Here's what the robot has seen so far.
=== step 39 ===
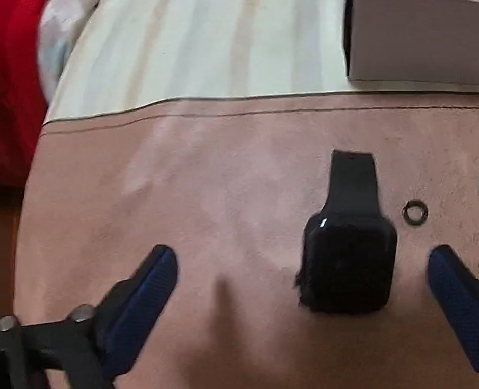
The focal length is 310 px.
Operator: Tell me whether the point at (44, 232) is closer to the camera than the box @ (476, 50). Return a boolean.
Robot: false
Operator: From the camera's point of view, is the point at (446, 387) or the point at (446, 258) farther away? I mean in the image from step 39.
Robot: the point at (446, 387)
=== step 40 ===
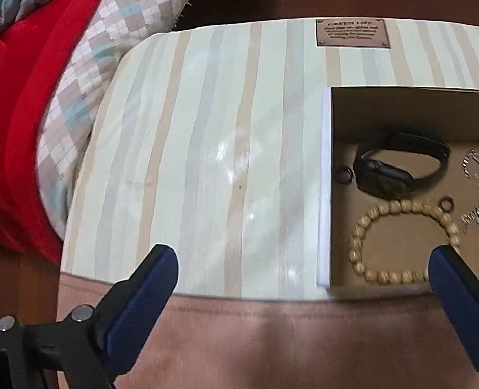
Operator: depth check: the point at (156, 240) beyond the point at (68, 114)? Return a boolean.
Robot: false
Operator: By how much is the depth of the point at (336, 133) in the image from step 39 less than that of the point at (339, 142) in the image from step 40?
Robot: 7.2 centimeters
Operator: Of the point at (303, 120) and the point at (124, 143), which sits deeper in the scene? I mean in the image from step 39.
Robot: the point at (124, 143)
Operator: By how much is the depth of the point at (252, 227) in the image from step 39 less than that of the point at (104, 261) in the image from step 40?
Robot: 10.1 centimeters
